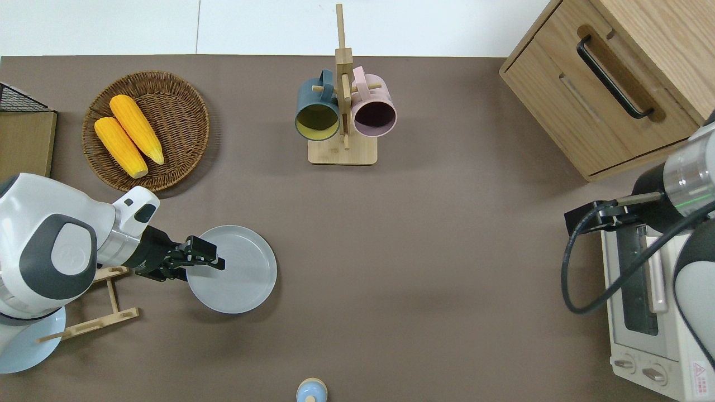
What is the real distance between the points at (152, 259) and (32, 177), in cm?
20.0
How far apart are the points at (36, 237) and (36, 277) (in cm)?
5.1
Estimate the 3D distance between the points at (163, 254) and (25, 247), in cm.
20.0
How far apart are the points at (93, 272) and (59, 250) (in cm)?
4.9
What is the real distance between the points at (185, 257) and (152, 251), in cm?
6.4
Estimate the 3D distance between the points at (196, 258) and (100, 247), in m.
0.162
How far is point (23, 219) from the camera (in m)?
0.471
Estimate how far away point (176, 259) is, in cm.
67.5
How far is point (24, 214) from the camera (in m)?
0.473
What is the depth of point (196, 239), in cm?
66.8
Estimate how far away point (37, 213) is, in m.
0.483
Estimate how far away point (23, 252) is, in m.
0.452
